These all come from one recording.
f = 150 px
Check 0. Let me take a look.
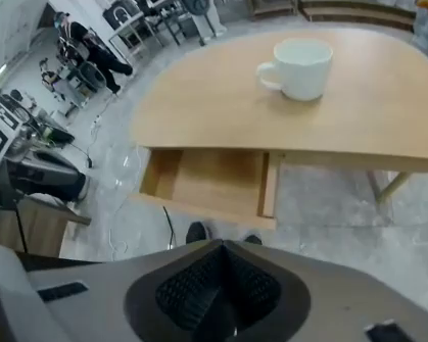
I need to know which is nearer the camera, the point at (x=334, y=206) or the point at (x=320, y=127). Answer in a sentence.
In the comparison between the point at (x=334, y=206) and the point at (x=320, y=127), the closer to the camera is the point at (x=320, y=127).

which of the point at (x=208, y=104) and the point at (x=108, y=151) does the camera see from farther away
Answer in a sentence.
Between the point at (x=108, y=151) and the point at (x=208, y=104), the one that lies farther from the camera is the point at (x=108, y=151).

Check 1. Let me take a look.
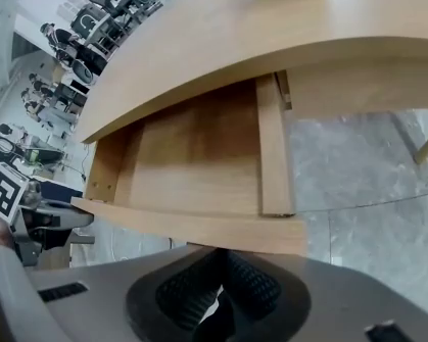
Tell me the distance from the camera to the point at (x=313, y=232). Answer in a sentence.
The distance between the lens and the point at (x=313, y=232) is 42 centimetres.

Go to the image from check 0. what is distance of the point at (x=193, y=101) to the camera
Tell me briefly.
The camera depth at the point at (x=193, y=101) is 40 centimetres.

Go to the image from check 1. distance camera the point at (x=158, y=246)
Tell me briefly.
The point at (x=158, y=246) is at a depth of 71 centimetres.

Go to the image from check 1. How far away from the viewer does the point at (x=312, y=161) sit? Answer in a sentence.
The distance between the lens and the point at (x=312, y=161) is 47 centimetres.

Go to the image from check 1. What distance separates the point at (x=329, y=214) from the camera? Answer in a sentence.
The picture puts the point at (x=329, y=214) at a depth of 41 centimetres.

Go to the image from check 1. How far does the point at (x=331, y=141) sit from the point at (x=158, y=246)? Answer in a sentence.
The distance from the point at (x=158, y=246) to the point at (x=331, y=141) is 87 centimetres.

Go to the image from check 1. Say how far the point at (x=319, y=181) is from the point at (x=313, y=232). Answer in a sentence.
Going straight from the point at (x=319, y=181) to the point at (x=313, y=232) covers 17 centimetres.

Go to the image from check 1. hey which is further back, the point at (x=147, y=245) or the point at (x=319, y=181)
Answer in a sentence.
Checking the point at (x=147, y=245) against the point at (x=319, y=181), the farther from the camera turns out to be the point at (x=147, y=245).

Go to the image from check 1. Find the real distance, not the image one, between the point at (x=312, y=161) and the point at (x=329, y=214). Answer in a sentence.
Taking depth into account, the point at (x=312, y=161) and the point at (x=329, y=214) are 18 centimetres apart.

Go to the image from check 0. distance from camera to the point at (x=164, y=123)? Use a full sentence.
The distance between the camera and the point at (x=164, y=123) comes out to 42 centimetres.

